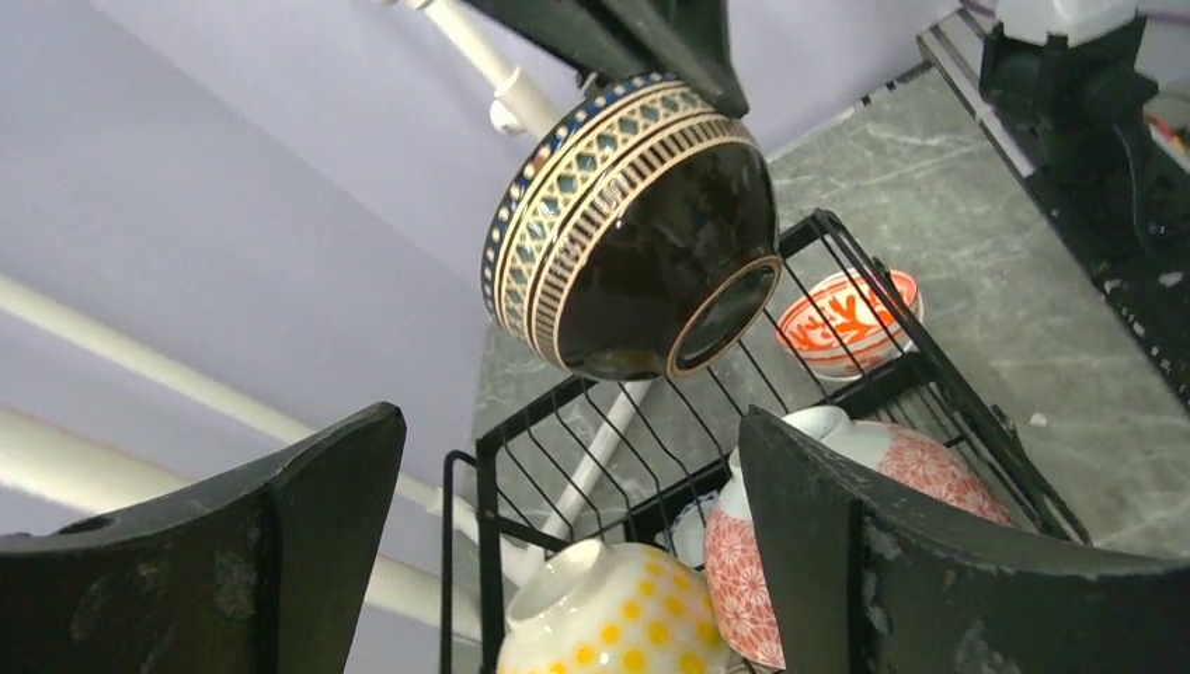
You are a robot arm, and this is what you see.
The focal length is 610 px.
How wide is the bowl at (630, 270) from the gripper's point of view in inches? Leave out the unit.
3.7

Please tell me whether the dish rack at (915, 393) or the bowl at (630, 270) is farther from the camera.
dish rack

